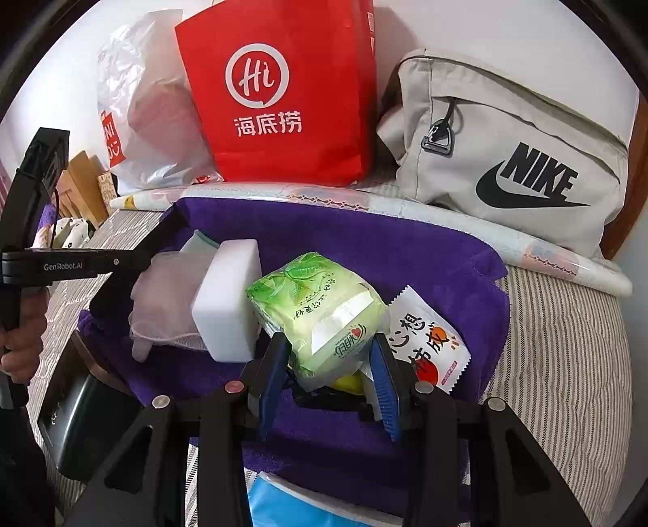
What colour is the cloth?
Dark purple
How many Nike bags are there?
Just one
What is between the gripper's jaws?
Packet
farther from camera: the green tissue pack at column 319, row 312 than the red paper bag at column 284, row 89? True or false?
False.
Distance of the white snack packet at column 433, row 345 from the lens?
Measured from the camera, the white snack packet at column 433, row 345 is 13.2 centimetres away.
